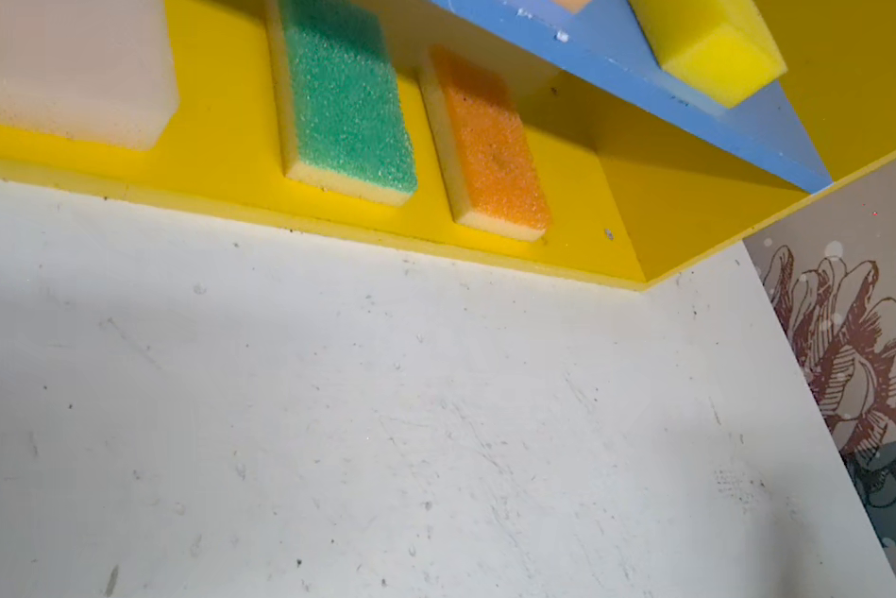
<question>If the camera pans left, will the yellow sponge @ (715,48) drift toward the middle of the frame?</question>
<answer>No</answer>
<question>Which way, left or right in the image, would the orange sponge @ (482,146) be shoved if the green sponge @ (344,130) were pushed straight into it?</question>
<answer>Right</answer>
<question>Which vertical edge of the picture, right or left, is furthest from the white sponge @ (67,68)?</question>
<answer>Right</answer>
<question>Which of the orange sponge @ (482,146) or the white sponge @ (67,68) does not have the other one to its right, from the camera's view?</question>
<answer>The orange sponge</answer>
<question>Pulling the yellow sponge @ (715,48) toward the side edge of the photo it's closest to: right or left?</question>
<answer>Right</answer>
